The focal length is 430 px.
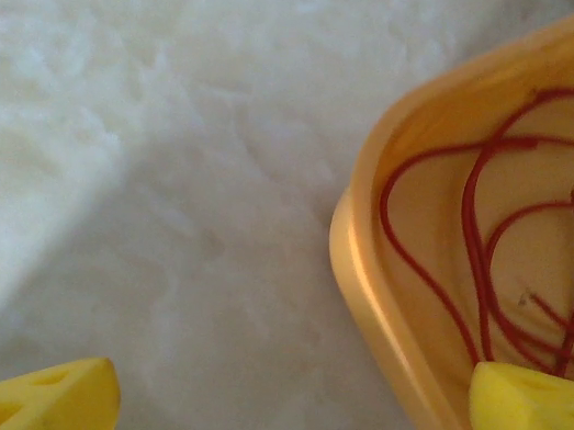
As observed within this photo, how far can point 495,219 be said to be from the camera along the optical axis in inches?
7.79

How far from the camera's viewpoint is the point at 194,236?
17.3cm

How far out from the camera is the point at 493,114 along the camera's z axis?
0.672 feet

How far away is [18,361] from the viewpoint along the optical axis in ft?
0.499

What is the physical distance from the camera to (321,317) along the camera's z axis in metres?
0.176

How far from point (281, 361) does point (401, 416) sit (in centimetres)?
5.6

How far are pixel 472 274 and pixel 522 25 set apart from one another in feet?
0.462

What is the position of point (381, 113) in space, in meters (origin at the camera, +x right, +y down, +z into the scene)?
(0.044, -0.047, 0.202)

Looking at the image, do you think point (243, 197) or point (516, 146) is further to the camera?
point (516, 146)

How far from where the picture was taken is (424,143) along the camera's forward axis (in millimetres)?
193

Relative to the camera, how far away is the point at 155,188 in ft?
0.573

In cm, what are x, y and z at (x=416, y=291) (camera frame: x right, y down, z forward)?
(5.5, 3.3, 18.4)

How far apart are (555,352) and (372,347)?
9.6cm

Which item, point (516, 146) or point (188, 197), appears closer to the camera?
point (188, 197)

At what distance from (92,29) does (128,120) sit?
44 mm

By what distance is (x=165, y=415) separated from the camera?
157 millimetres

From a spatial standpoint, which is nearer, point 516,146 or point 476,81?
point 476,81

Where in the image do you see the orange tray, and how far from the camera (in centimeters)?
(380, 309), 11.7 centimeters
